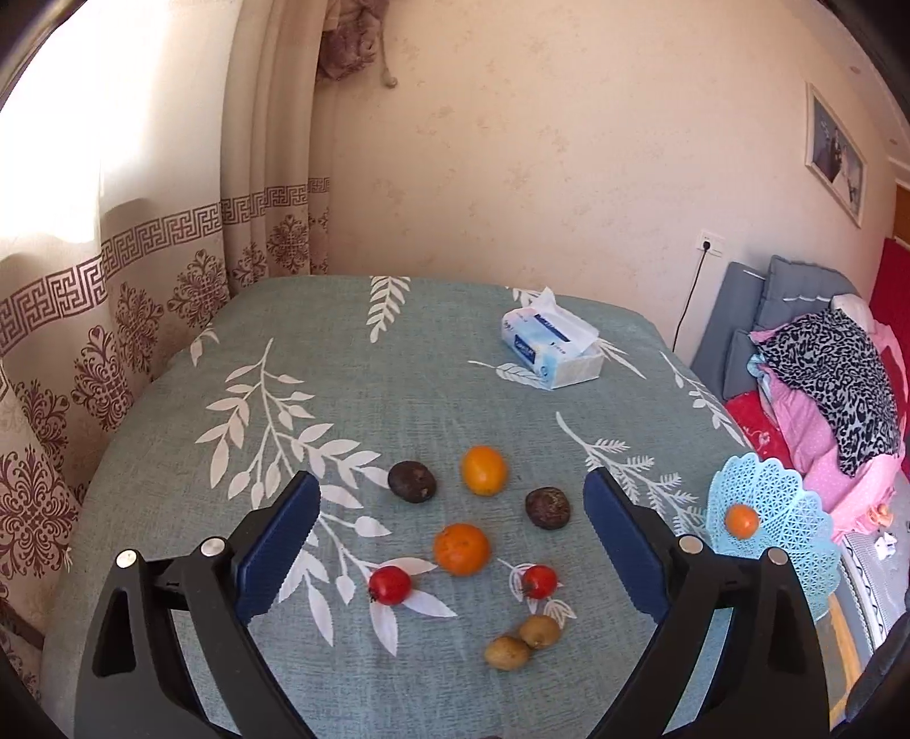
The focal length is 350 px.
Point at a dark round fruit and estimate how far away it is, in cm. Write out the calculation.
Position in the image: (412, 481)
Edge pixels: (389, 470), (435, 492)
Apparent size = √((435 - 389)² + (492 - 470)²) = 51 px
Physical size ≈ 4.1 cm
Distance = focal length · physical size / apparent size = 350 · 4.1 / 51 = 28.1 cm
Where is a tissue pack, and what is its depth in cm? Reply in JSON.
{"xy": [547, 337], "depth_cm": 44.0}
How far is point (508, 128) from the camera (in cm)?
92.1
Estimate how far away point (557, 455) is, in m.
0.341
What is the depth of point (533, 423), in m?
0.375
